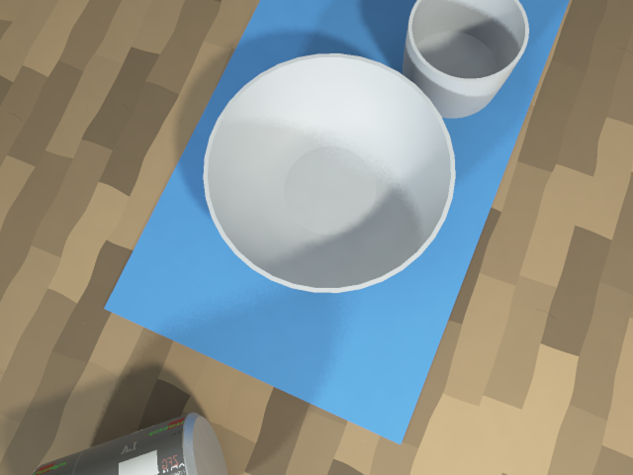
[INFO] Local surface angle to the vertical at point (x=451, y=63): 90 deg
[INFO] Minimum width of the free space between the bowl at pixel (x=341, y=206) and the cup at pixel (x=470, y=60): 1.2 cm
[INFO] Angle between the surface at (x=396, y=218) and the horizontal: 41 deg
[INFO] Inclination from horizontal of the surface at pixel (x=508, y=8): 89 deg
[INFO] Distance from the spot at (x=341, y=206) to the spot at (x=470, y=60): 16.1 cm
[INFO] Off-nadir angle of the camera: 13 deg
